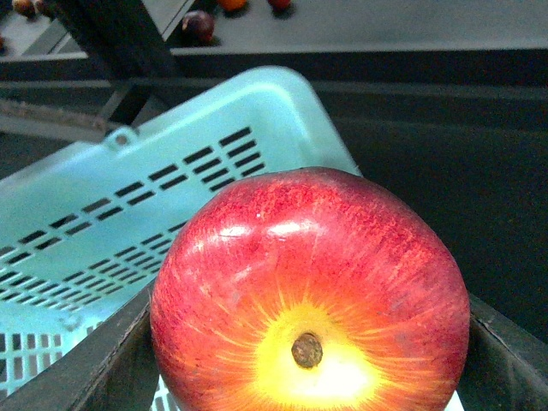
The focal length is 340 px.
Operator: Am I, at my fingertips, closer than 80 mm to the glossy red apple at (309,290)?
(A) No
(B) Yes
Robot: (B)
